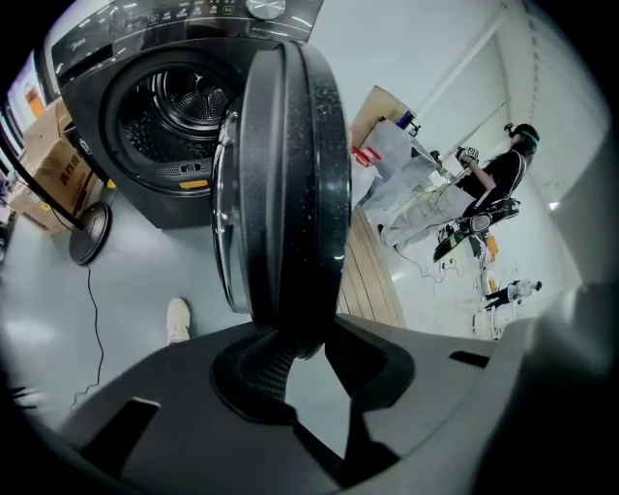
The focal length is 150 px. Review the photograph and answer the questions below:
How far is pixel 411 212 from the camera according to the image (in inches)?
44.56

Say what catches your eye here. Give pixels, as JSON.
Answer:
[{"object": "black front-loading washing machine", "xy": [145, 115]}]

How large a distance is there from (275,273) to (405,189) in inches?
64.98

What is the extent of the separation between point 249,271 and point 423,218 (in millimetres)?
1397

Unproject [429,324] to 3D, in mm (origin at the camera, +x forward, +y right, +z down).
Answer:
(1280, 1363, 891)

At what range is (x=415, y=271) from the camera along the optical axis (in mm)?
1490

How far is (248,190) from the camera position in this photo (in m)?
0.06

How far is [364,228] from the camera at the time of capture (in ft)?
4.21

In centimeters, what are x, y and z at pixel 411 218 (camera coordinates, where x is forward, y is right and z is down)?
(114.1, 89.8, -25.7)

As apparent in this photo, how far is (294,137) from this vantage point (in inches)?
2.22

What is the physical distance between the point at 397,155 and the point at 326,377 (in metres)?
1.50

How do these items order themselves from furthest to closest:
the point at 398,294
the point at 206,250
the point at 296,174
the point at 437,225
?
the point at 398,294, the point at 437,225, the point at 206,250, the point at 296,174

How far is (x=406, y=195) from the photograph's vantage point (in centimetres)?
140.1

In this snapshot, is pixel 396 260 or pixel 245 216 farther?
pixel 396 260

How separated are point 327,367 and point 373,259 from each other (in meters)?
0.88

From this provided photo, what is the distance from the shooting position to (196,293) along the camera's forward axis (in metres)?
0.54

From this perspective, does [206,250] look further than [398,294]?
No

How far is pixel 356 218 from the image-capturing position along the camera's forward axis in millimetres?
1274
